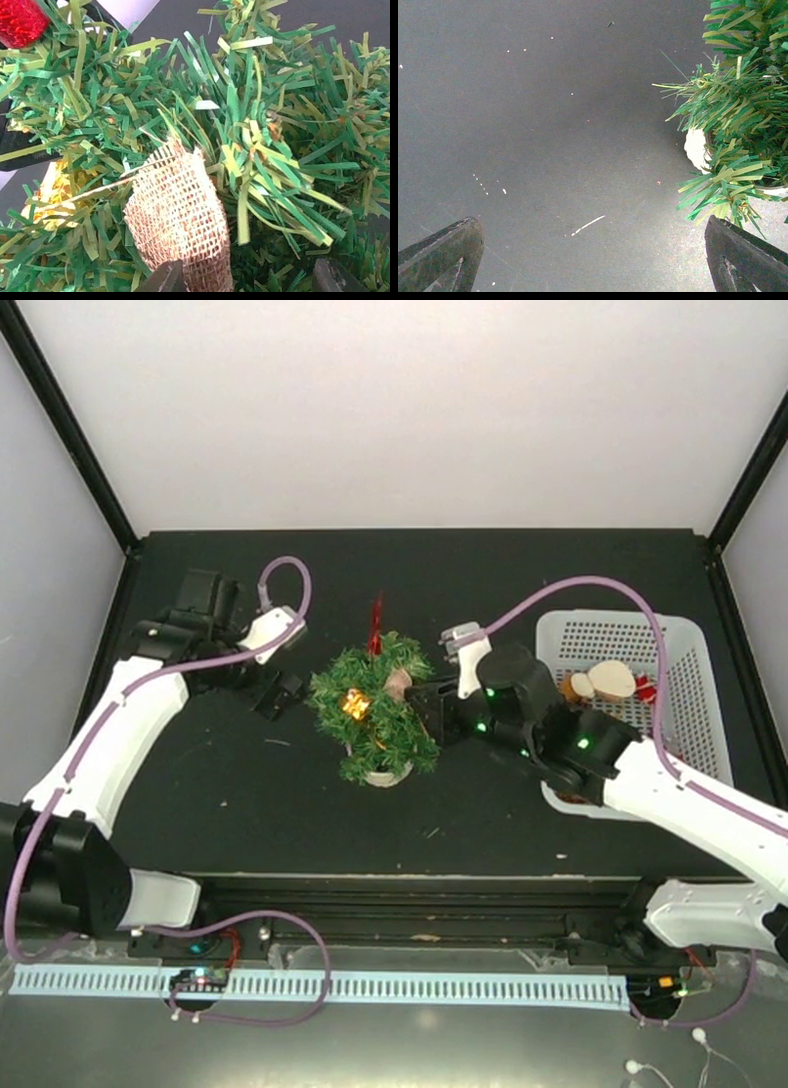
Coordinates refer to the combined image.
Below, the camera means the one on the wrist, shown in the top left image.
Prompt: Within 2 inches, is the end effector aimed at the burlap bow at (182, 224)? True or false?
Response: true

